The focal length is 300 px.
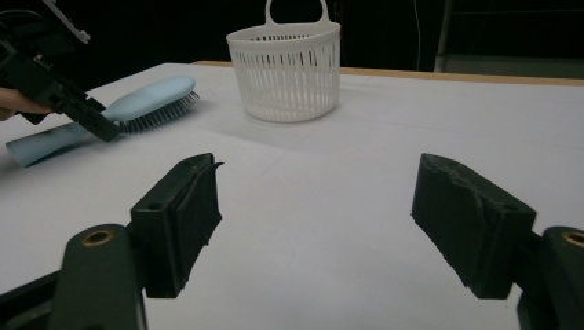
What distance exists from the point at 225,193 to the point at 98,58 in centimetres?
124.3

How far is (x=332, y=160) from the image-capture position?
0.907ft

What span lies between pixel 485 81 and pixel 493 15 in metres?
1.238

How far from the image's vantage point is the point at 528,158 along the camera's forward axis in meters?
0.246

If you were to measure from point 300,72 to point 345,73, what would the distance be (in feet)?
0.712

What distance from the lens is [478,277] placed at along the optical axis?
0.075 metres

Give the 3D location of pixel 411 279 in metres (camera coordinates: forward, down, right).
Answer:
(0.166, 0.064, 0.067)

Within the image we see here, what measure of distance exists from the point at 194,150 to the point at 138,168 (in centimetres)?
5.9

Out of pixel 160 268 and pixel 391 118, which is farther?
pixel 391 118

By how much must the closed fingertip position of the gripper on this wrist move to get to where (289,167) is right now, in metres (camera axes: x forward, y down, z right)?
(0.162, -0.004, -0.010)

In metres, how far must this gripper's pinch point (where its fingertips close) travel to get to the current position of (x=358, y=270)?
0.089

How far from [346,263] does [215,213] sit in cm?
10.9

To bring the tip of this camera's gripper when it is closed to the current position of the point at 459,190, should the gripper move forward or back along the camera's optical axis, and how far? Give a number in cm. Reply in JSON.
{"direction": "back", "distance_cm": 3.3}

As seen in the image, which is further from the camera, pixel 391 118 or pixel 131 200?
pixel 391 118

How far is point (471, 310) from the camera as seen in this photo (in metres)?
0.149

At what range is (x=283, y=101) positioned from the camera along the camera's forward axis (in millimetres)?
331

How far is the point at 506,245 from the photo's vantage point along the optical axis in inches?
2.72

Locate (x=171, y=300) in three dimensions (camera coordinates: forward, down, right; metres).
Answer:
(0.172, 0.078, -0.069)

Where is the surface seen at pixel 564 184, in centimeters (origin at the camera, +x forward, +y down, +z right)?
(21.6, 1.5, 19.8)

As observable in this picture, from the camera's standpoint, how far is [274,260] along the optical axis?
0.188 m

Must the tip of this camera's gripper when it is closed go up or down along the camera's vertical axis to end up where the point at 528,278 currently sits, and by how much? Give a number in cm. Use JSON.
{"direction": "down", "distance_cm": 1.9}

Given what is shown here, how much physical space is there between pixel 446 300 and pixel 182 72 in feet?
1.997

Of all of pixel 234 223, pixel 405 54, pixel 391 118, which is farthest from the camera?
pixel 405 54

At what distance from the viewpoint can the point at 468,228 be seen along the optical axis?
0.252 ft

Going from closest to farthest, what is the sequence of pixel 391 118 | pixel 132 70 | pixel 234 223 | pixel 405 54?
pixel 234 223 < pixel 391 118 < pixel 132 70 < pixel 405 54

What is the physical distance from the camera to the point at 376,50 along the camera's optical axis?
1.586m

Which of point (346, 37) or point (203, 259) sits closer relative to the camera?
point (203, 259)
